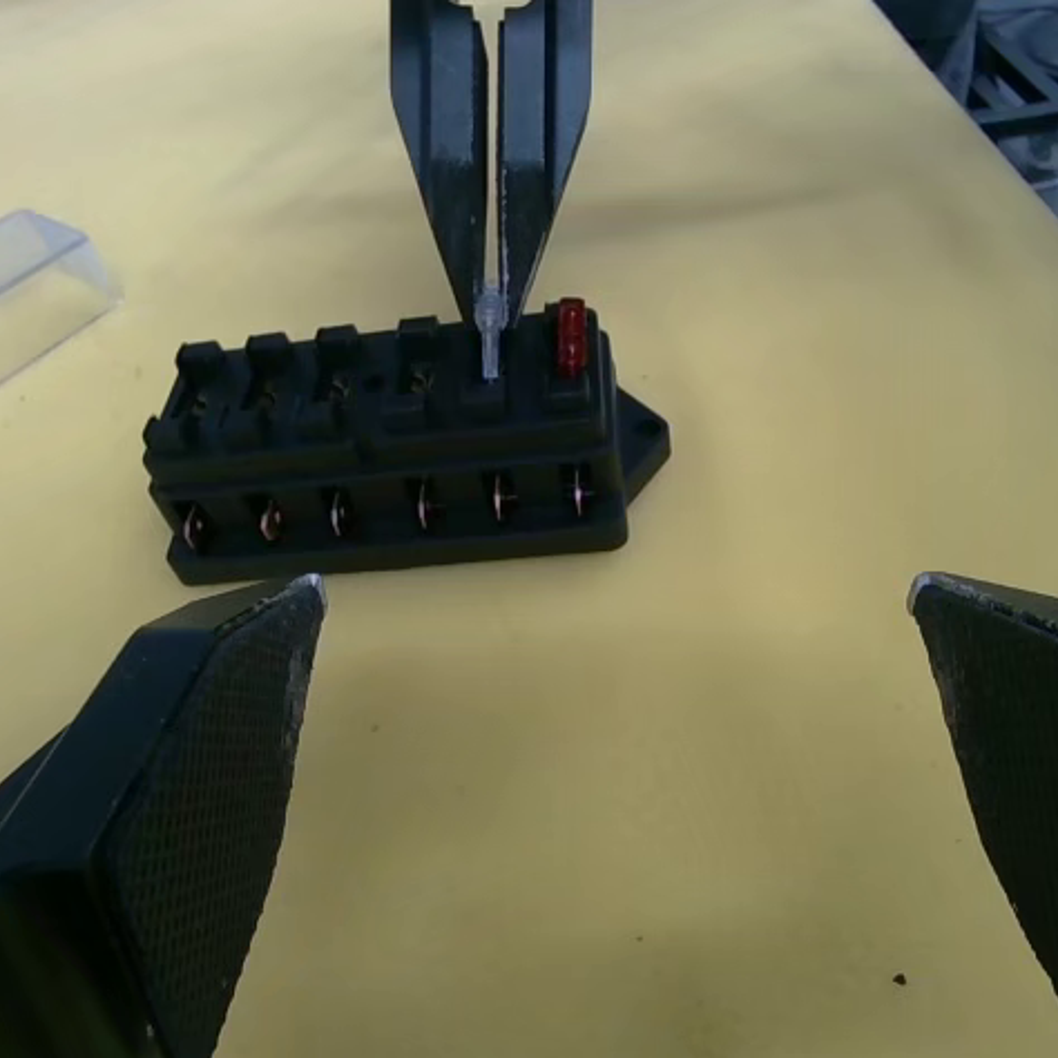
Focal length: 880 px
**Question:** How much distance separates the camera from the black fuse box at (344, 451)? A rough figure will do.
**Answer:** 16 centimeters

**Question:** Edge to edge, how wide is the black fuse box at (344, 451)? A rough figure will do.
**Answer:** 4 centimeters

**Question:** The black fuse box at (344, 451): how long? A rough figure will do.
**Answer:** 10 centimeters

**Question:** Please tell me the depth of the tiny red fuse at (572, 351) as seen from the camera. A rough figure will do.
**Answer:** 16 centimeters

